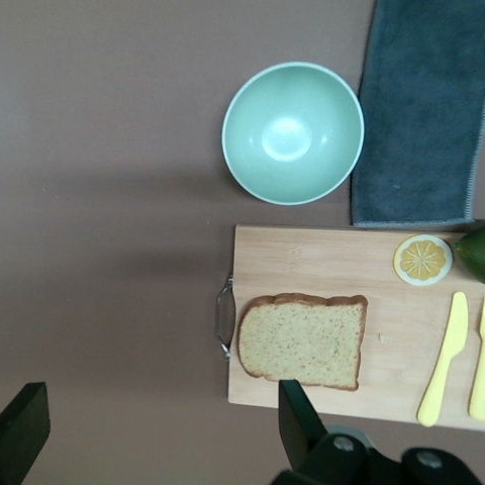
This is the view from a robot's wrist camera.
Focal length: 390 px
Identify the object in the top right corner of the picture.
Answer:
It is a dark blue cloth or towel.
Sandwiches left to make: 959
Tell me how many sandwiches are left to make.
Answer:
There are 959 sandwiches left to make.
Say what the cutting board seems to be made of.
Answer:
Light-coloured wood
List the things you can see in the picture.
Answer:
There is a light green bowl, a dark blue cloth, a cutting board, a slice of bread, a lemon slice, a dark green fruit or vegetable, two yellow utensils and parts of a black gripper.
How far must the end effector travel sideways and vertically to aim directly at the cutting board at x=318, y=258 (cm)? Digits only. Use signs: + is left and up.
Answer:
-16.0, 1.1
